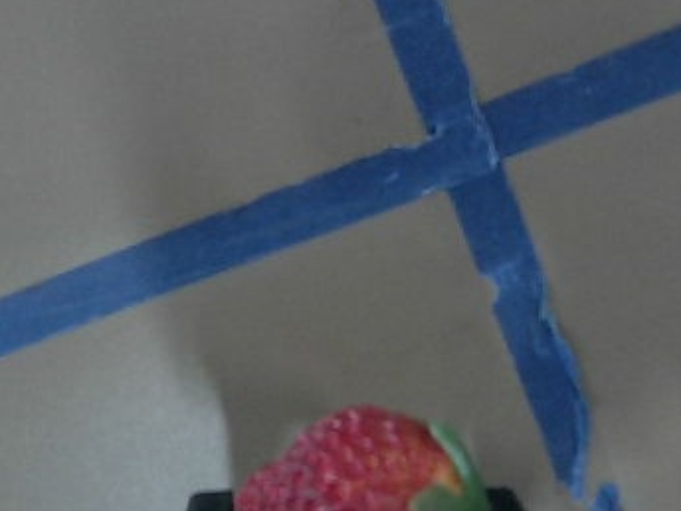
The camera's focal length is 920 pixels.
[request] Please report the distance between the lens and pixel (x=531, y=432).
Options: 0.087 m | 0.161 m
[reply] 0.161 m
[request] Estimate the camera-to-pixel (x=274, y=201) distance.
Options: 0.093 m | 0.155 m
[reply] 0.155 m
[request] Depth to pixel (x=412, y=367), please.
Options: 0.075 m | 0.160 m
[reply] 0.160 m
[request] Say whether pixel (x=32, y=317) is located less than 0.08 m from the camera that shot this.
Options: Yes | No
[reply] No
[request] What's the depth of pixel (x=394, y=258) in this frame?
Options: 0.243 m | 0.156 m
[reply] 0.156 m
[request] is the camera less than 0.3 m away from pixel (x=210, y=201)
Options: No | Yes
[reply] Yes
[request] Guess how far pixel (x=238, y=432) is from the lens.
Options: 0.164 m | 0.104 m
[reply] 0.164 m
